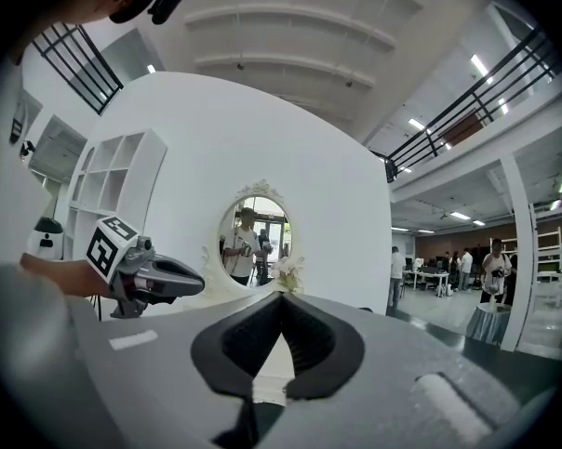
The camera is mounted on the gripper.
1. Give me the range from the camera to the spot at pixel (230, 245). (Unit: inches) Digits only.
32.1
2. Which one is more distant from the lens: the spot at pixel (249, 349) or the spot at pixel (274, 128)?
spot at pixel (274, 128)
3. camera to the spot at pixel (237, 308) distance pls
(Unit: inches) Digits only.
3.1
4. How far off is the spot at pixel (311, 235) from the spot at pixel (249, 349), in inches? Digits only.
31.8
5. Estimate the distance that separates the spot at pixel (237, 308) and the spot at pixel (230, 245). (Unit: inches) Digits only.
31.1
